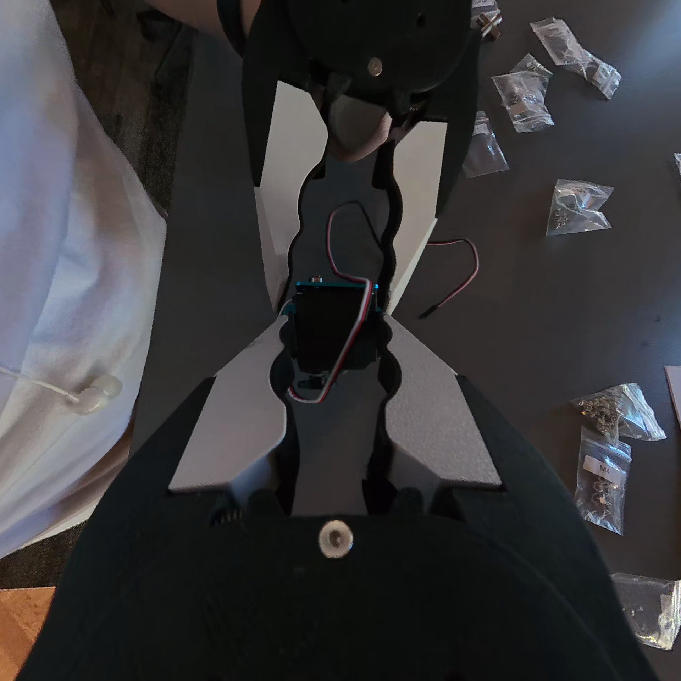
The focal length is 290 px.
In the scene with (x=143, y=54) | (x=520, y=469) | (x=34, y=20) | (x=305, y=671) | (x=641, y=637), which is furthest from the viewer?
(x=143, y=54)

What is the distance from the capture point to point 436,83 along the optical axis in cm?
12.2

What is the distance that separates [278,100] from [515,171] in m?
0.229

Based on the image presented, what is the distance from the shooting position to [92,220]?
0.462 feet

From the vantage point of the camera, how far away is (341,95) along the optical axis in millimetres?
124

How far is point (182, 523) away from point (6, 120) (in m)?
0.157

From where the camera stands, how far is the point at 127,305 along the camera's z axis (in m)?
0.161

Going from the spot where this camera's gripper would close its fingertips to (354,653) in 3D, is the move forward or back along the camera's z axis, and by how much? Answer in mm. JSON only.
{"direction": "back", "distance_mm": 114}

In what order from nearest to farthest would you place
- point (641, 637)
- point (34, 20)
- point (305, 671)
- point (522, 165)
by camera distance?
point (305, 671) → point (34, 20) → point (641, 637) → point (522, 165)

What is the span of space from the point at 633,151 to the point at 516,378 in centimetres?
26.6

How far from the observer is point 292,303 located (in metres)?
0.148

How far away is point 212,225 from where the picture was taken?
208mm

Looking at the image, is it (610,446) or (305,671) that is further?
(610,446)

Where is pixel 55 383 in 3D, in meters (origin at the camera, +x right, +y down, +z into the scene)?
(-0.130, 0.020, 0.130)

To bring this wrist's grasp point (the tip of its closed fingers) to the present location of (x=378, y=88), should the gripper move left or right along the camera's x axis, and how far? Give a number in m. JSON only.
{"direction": "right", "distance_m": 0.018}

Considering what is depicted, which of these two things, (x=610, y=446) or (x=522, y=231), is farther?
(x=522, y=231)

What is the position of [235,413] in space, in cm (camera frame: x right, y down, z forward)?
(-2.9, 2.0, 8.0)

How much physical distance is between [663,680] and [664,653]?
0.014m

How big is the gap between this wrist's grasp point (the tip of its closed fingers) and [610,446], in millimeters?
222

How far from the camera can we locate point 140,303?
17.0cm

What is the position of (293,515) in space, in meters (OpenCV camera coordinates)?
(-0.029, 0.108, 0.177)

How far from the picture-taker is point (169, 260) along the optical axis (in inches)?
7.84

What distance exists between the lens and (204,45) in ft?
0.792

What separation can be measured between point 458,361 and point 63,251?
23.2cm

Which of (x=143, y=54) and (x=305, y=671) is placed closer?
(x=305, y=671)

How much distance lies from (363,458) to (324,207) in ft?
0.614

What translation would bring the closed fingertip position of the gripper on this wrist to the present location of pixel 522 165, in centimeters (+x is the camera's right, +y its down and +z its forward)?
(16.4, -14.3, 10.2)
